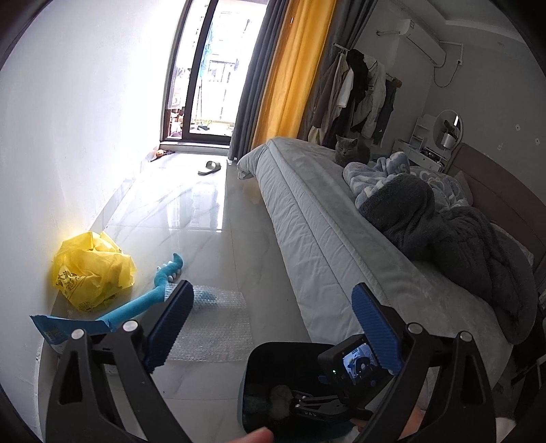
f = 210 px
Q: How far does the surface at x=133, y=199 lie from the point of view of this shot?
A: 1.090 m
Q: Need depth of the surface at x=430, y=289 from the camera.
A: 0.347 m
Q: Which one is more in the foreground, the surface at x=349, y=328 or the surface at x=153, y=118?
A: the surface at x=349, y=328
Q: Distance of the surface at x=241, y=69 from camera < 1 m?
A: no
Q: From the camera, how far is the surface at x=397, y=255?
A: 0.420 m
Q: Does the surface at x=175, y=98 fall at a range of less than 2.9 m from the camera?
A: yes
